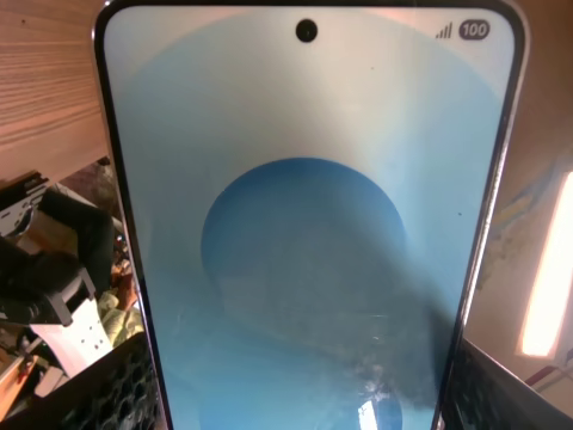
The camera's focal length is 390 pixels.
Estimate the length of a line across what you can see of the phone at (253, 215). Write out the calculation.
Physical span ≈ 7.1 cm
Endpoints: (124, 215), (490, 215)
Apparent span = 490 - 124 = 366 px
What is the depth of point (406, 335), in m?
0.085
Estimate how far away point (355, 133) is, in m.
0.070
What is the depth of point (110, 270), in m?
1.856
